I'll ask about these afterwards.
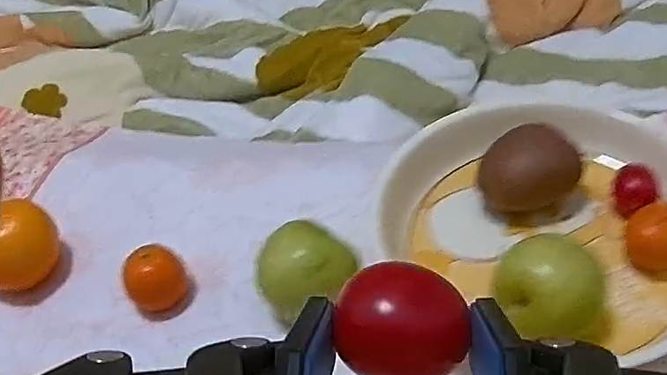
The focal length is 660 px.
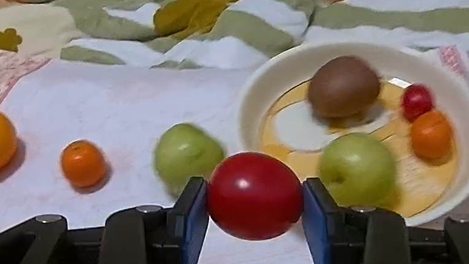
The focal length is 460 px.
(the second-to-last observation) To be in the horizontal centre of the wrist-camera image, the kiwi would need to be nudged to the left.
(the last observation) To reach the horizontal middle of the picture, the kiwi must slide left.
